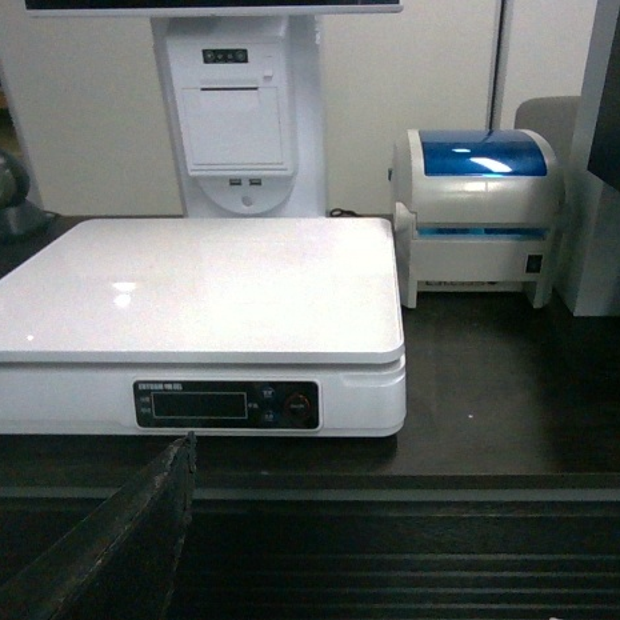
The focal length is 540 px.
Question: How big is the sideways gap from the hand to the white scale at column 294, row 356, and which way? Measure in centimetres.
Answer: left 5.8

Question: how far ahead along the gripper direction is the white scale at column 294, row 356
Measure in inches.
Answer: 9.3

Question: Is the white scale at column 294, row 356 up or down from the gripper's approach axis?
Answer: down

